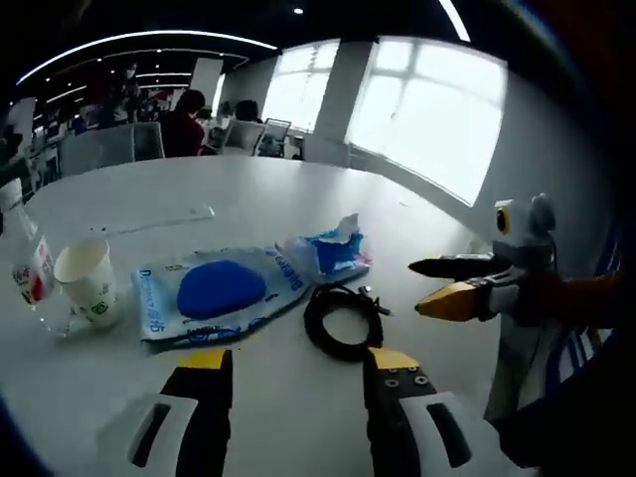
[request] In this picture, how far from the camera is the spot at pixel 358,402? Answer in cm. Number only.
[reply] 17.0
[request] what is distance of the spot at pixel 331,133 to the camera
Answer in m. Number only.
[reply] 2.961
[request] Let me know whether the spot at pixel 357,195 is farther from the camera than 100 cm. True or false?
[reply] False
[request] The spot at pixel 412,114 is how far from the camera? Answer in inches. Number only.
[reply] 73.4
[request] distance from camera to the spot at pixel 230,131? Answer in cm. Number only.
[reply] 183.8
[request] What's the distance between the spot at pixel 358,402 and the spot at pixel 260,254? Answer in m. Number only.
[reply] 0.238
